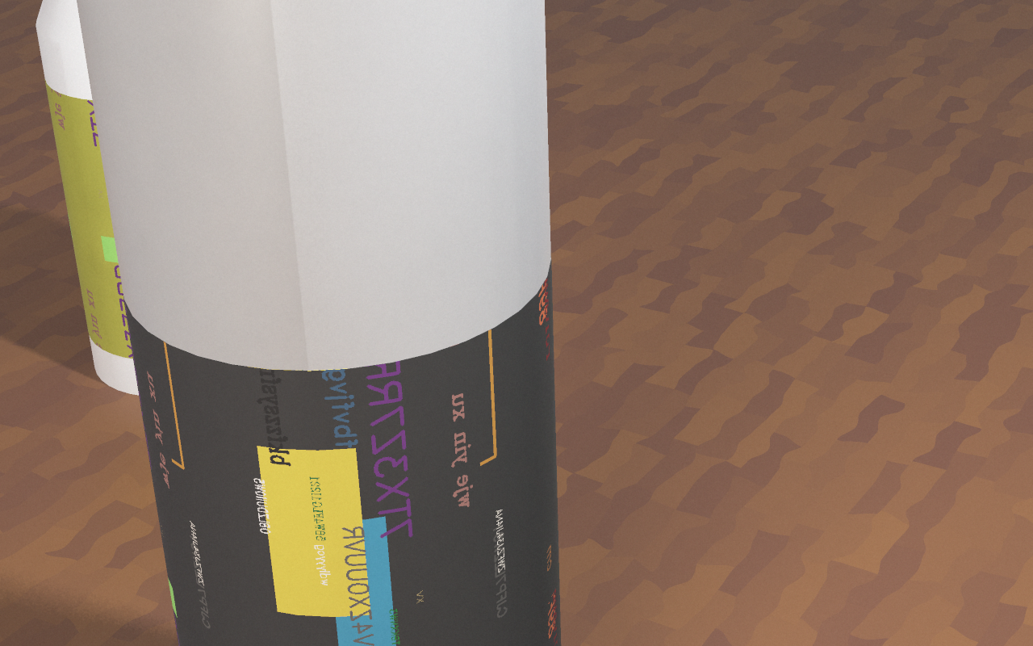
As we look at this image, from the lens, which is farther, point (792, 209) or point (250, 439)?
point (792, 209)

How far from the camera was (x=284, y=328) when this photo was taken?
32.0 cm

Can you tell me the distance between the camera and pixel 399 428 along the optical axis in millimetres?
332

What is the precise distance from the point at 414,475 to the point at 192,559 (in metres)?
0.056

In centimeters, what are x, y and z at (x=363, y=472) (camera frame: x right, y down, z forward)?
(-2.9, 2.9, 33.5)

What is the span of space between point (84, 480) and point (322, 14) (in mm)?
320

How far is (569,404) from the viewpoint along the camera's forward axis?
60.5 cm

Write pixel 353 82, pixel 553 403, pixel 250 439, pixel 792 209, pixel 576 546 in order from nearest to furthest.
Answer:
pixel 353 82
pixel 250 439
pixel 553 403
pixel 576 546
pixel 792 209

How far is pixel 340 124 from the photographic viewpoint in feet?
0.986

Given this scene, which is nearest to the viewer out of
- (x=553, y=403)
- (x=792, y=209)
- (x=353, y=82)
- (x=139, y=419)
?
(x=353, y=82)

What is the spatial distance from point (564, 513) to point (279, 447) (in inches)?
8.94

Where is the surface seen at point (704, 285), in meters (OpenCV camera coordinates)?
(0.073, -0.015, 0.679)

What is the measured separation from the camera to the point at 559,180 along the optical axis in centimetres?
76.9

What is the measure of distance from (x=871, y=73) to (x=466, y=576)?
1.882 ft

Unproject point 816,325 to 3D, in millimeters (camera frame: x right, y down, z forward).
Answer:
(111, 1, 648)

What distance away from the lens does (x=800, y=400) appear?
1.976 feet

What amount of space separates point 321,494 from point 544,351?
0.181 feet

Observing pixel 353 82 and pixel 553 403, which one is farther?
pixel 553 403

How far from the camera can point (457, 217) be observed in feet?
1.045

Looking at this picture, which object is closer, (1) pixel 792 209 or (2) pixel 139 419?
(2) pixel 139 419

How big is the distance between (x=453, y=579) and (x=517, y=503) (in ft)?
0.068

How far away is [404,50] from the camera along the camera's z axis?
298 millimetres

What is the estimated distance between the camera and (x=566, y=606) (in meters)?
0.507
